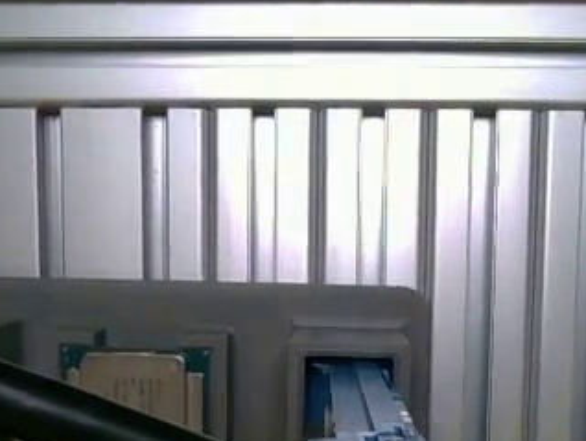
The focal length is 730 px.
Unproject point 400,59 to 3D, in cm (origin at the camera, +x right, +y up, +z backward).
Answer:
(3.9, 5.8, -27.1)

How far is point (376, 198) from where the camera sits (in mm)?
269

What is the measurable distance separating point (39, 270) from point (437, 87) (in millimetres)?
162

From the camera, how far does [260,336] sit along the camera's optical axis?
0.26m

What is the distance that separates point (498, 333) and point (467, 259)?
30 mm

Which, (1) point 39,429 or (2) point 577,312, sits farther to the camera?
(2) point 577,312

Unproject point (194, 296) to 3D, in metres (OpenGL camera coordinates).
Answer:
(-0.036, -0.028, -0.264)

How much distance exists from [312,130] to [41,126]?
0.333 ft

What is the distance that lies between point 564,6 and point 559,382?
5.37 inches

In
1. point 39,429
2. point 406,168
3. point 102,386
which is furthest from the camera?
point 406,168

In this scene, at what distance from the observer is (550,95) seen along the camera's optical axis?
26.6cm

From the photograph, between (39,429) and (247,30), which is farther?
(247,30)

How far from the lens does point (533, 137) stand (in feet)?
0.88

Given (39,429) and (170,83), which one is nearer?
(39,429)

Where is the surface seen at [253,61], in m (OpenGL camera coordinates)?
(-0.014, 0.057, -0.275)

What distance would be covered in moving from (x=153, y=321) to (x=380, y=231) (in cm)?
8.9

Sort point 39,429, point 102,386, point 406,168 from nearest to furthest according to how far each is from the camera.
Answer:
point 39,429, point 102,386, point 406,168

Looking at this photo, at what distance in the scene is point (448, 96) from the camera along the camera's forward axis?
269mm

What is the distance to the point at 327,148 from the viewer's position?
0.890ft

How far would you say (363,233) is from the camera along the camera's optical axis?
10.57 inches

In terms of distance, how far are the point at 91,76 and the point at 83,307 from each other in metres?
0.09

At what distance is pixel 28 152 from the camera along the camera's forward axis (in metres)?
0.28

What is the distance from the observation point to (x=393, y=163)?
269 mm
